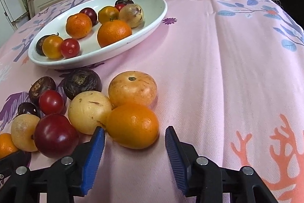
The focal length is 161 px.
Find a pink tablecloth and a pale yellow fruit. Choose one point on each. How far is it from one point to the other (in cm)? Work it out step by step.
Pink tablecloth: pixel (238, 68), depth ≈ 15.3 cm
Pale yellow fruit: pixel (89, 111), depth ≈ 12.7 cm
Gap in the image plane ≈ 16.0 cm
Depth gap = 15.3 − 12.7 = 2.6 cm
Total distance = √(gap in the image plane² + depth gap²) = √(16.0² + 2.6²) = 16.2 cm
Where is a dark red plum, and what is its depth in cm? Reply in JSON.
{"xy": [55, 135], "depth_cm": 11.3}
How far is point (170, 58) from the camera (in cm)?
19.0
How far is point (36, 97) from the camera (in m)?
0.17
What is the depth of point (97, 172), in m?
0.12
